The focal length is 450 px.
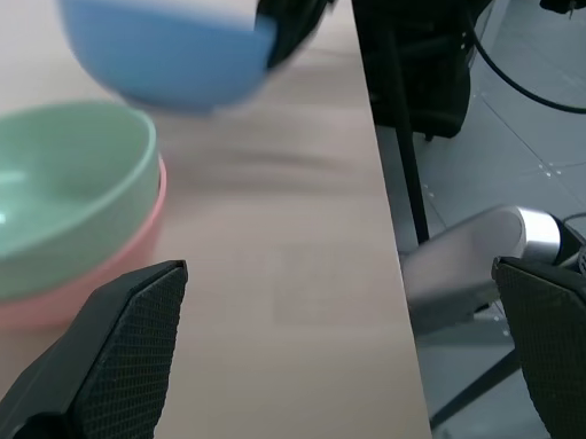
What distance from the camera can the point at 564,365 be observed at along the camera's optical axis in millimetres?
75

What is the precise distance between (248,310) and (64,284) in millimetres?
92

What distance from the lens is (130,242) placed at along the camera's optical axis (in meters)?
0.20

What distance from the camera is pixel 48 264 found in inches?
7.10

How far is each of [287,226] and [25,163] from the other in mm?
161

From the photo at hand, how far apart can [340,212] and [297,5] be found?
127 millimetres

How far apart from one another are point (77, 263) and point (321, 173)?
0.571 ft

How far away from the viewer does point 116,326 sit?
69 mm

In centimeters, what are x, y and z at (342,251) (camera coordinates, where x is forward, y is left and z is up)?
(27.1, -3.0, -1.9)

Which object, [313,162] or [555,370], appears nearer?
[555,370]

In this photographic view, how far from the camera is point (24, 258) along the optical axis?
0.571 feet

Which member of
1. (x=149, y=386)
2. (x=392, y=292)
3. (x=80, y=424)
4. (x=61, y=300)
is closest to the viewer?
(x=80, y=424)

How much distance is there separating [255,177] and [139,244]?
115 millimetres

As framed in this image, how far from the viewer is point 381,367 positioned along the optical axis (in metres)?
0.22

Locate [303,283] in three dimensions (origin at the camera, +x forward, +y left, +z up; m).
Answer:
(0.255, -0.006, -0.036)

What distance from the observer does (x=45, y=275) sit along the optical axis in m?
0.18

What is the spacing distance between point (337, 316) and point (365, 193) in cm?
9.7

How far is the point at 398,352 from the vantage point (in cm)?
22.8

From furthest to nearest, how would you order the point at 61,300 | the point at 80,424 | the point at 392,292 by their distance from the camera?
1. the point at 392,292
2. the point at 61,300
3. the point at 80,424

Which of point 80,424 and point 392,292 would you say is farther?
point 392,292

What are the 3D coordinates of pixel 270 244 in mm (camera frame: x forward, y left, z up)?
(272, 14, -15)

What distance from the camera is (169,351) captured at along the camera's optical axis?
8.9 centimetres

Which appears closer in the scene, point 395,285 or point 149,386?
point 149,386
